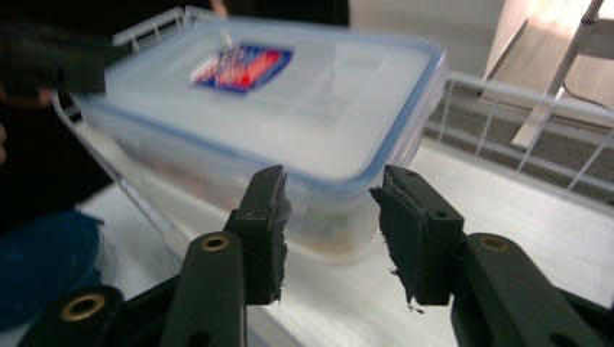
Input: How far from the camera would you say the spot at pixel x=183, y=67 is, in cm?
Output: 22.5cm
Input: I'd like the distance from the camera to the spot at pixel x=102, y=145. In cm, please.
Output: 26.2cm
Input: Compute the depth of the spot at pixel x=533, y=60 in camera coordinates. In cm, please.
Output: 172.5cm
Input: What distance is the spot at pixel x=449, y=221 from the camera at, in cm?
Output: 7.0cm
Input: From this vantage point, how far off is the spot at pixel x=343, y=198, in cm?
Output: 12.4cm
